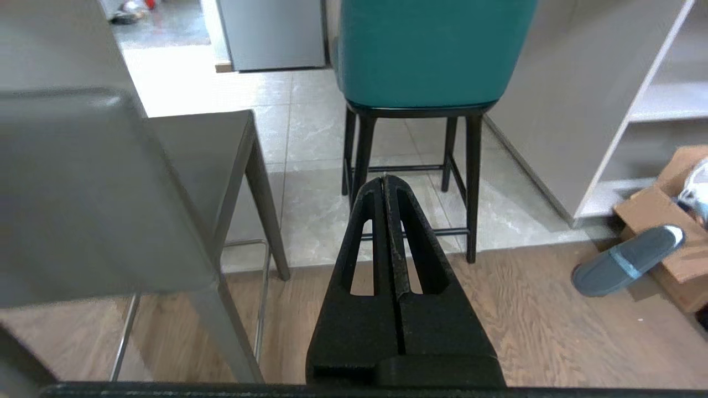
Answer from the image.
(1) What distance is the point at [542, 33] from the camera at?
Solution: approx. 1.21 m
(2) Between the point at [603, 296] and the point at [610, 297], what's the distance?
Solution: approx. 0.02 m
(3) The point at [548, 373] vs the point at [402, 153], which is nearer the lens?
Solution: the point at [548, 373]
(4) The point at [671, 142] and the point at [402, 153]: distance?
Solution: approx. 1.05 m
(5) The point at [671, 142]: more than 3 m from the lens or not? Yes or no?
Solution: no
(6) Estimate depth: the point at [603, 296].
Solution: approx. 1.03 m
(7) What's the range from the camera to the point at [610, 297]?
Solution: approx. 1.03 m
